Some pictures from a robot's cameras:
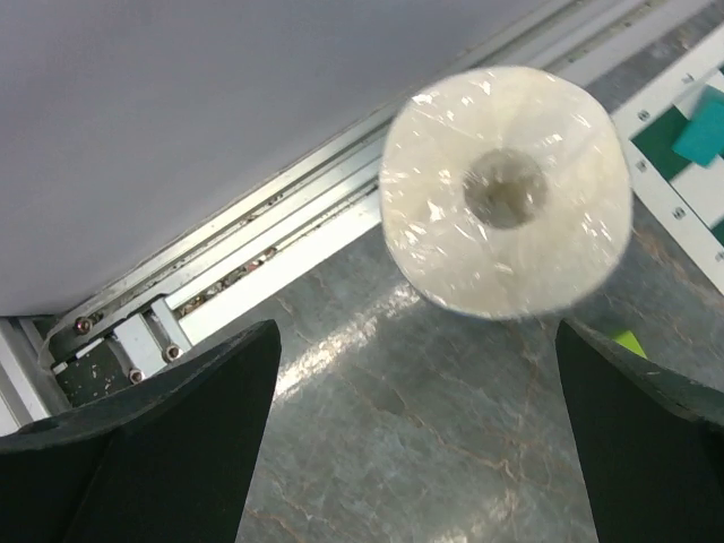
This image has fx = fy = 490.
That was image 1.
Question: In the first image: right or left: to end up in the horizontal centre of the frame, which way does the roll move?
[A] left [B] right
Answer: [A] left

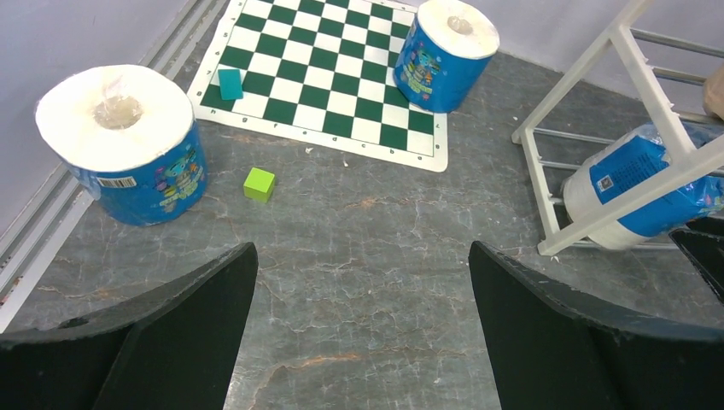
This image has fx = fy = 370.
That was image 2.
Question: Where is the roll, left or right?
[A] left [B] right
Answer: [A] left

